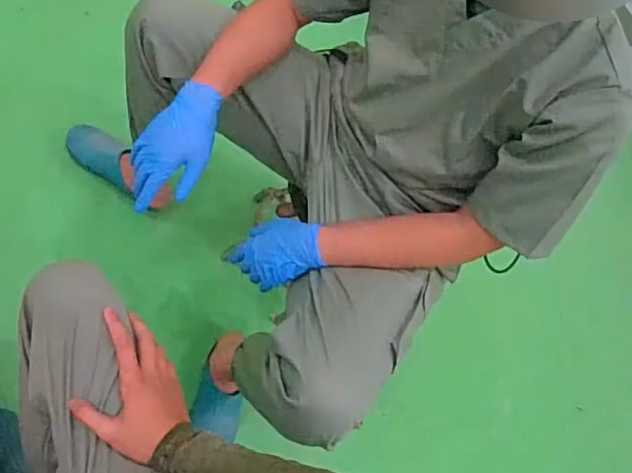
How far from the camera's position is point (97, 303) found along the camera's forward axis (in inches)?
23.78

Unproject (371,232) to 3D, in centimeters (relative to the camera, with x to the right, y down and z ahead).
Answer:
(8.0, -0.6, 83.2)

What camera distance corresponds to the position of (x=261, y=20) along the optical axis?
806mm

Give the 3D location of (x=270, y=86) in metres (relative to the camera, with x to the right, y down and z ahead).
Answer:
(-0.067, -0.242, 0.918)

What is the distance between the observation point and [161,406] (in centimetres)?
57.4

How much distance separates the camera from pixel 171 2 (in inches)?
31.56

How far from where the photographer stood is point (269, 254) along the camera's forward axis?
878 millimetres

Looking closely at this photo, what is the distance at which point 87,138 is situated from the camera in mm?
1175

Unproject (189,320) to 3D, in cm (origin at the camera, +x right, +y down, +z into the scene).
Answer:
(-26.3, 17.6, 119.2)

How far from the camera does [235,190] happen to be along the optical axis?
1549 millimetres

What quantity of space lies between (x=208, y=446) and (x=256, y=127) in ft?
1.770

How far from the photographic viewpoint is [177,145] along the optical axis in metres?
0.769

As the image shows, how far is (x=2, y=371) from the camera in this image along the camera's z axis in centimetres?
90.7

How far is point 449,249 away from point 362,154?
0.193m
